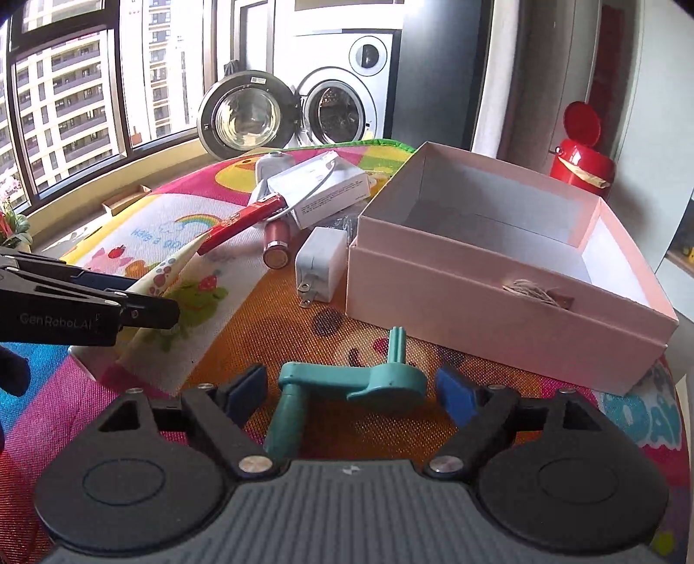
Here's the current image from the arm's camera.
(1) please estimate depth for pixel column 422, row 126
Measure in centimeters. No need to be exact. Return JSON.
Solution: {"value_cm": 114}
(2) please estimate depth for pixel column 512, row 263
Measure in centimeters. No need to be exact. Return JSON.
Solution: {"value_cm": 14}
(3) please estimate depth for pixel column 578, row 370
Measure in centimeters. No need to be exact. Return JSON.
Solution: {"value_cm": 16}
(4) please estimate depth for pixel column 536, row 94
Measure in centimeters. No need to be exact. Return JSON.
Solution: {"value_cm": 97}
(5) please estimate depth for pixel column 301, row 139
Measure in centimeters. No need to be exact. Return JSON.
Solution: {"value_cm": 153}
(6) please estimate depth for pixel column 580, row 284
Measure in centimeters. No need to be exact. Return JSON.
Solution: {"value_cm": 13}
